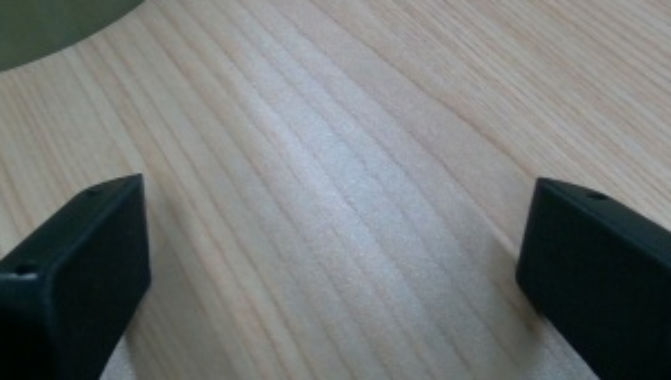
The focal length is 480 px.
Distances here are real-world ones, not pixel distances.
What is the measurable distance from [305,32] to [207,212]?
5.9 cm

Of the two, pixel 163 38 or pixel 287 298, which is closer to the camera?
pixel 287 298

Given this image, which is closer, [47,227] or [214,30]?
[47,227]

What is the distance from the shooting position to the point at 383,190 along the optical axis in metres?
0.113

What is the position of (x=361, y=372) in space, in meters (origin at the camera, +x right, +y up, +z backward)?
(0.005, -0.035, -0.094)

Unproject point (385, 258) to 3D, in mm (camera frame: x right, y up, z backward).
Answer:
(10, -15, -105)

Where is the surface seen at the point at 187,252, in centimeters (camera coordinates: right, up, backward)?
(-3.2, -1.3, -10.2)

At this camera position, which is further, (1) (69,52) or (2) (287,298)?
(1) (69,52)

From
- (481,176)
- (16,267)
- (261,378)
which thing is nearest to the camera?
(16,267)

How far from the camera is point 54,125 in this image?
11.3 cm

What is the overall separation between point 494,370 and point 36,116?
119 millimetres

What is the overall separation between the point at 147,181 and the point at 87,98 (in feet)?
0.100

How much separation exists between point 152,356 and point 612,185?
0.355 feet

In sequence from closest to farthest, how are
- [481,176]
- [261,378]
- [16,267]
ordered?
[16,267] → [261,378] → [481,176]

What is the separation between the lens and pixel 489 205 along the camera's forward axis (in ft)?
0.371

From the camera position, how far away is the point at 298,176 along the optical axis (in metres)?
0.112

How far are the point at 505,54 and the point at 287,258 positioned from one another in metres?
0.082

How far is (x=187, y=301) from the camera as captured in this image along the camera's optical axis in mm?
97

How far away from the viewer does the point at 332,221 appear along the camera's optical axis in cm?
10.8

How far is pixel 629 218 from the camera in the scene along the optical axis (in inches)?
3.03

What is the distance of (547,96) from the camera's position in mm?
129

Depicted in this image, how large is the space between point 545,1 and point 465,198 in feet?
0.238

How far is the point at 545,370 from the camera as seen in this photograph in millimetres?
98
